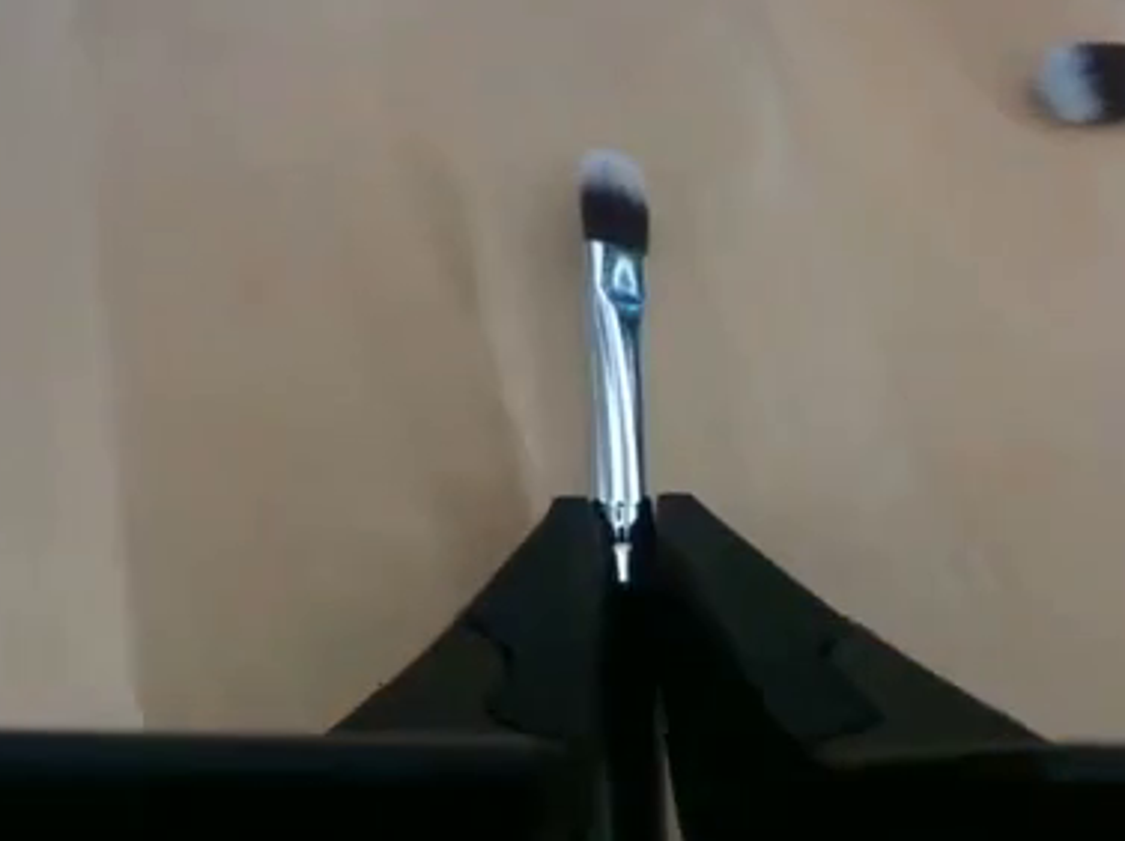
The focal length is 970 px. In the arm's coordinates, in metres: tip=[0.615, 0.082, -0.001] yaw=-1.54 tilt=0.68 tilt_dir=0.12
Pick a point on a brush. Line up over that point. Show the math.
Brush: pixel (613, 317)
Where the gripper would land: (623, 541)
Gap right in the picture ≈ 0.000 m
Gap up in the picture ≈ 0.027 m
Picture right, in the arm's axes = (cos(yaw), sin(yaw)) = (cos(-1.54), sin(-1.54)) = (0.031, -1.000)
Picture up, in the arm's axes = (-sin(yaw), cos(yaw)) = (1.000, 0.031)
Move = gap right × picture right + gap up × picture up = 0.000 × (0.031, -1.000) + 0.027 × (1.000, 0.031) = (0.027, 0.001) m
New position = tip + move = (0.615, 0.082) + (0.027, 0.001) = (0.642, 0.083) m
Length of the move = √(0.027² + 0.001²) = 0.027 m
Lined up before moving (within 0.02 m)? 0.027 ≥ 0.02, so no
